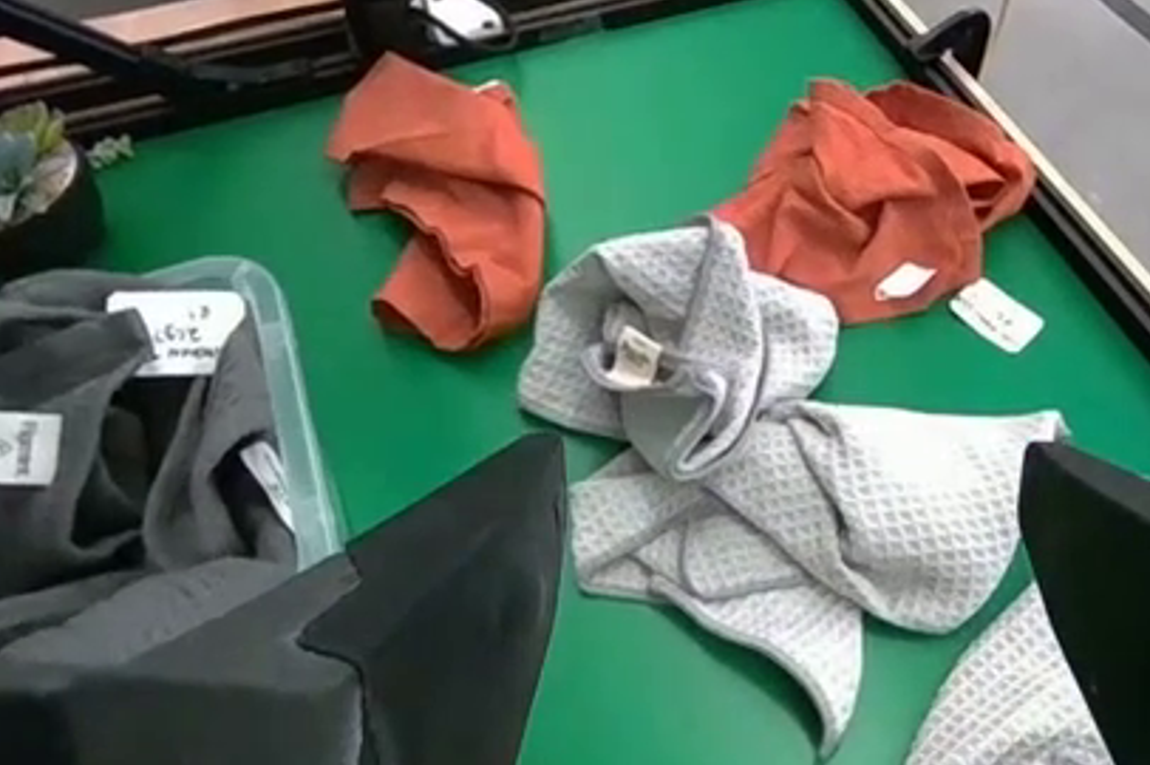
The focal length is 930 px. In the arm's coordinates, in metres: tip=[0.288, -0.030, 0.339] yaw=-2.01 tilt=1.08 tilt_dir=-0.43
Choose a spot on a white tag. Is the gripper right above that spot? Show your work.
White tag: at (7, 440)
Where the gripper would land: below the picture
Error right in the picture ≈ -0.268 m
Error up in the picture ≈ 0.124 m
Picture right, in the arm's axes = (cos(yaw), sin(yaw)) = (cos(-2.01), sin(-2.01)) = (-0.425, -0.905)
Picture up, in the arm's axes = (-sin(yaw), cos(yaw)) = (0.905, -0.425)
Move = error right × picture right + error up × picture up = -0.268 × (-0.425, -0.905) + 0.124 × (0.905, -0.425) = (0.226, 0.190) m
Target = tip + move = (0.288, -0.030) + (0.226, 0.190) = (0.514, 0.160) m
Length of the move = √(0.226² + 0.190²) = 0.295 m
Lined up (within 0.02 m)? 0.295 ≥ 0.02, so no
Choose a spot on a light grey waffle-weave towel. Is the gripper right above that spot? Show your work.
Light grey waffle-weave towel: at (788, 514)
Where the gripper would land: below the picture
Error right in the picture ≈ 0.019 m
Error up in the picture ≈ 0.167 m
Picture right, in the arm's axes = (cos(yaw), sin(yaw)) = (cos(-2.01), sin(-2.01)) = (-0.425, -0.905)
Picture up, in the arm's axes = (-sin(yaw), cos(yaw)) = (0.905, -0.425)
Move = error right × picture right + error up × picture up = 0.019 × (-0.425, -0.905) + 0.167 × (0.905, -0.425) = (0.143, -0.088) m
Target = tip + move = (0.288, -0.030) + (0.143, -0.088) = (0.431, -0.118) m
Length of the move = √(0.143² + (-0.088)²) = 0.168 m
Lined up (within 0.02 m)? 0.168 ≥ 0.02, so no
